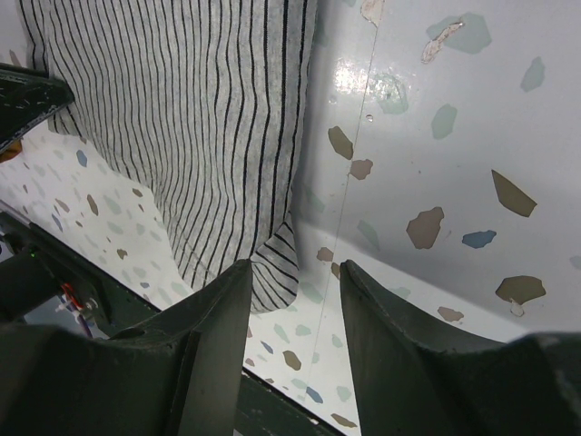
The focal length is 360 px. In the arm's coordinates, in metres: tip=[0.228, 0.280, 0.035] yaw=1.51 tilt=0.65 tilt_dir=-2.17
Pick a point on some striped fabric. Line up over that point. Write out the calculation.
Striped fabric: at (188, 88)
Where the gripper would land: (324, 237)
Gap right in the image ~ -0.071 m
Gap up in the image ~ 0.060 m
Image right, in the arm's axes = (cos(yaw), sin(yaw)) = (cos(1.51), sin(1.51)) = (0.061, 0.998)
Image up, in the arm's axes = (-sin(yaw), cos(yaw)) = (-0.998, 0.061)
Move = gap right * image right + gap up * image up = -0.071 * (0.061, 0.998) + 0.060 * (-0.998, 0.061) = (-0.064, -0.067) m
Target = tip + move = (0.228, 0.280) + (-0.064, -0.067) = (0.164, 0.213) m
Length of the move = sqrt((-0.064)**2 + (-0.067)**2) = 0.093 m
Lined up before moving (within 0.02 m)? 0.093 >= 0.02, so no
